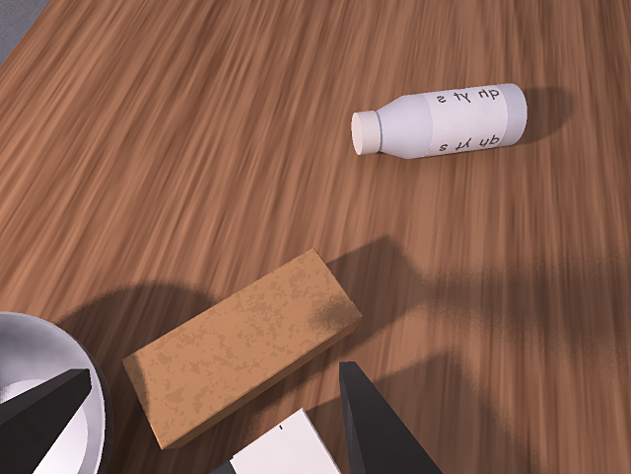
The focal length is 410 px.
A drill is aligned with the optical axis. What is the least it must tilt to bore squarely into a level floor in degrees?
25

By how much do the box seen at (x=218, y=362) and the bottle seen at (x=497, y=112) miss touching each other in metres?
0.089

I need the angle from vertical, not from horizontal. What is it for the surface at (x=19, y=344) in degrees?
36

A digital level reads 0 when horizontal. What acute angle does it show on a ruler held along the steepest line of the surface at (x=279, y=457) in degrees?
0

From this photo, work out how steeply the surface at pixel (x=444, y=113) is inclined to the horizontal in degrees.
21

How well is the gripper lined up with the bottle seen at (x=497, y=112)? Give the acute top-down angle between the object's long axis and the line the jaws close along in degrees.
9

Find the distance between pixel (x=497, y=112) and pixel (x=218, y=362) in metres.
0.245

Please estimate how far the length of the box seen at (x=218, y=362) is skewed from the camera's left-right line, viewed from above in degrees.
33

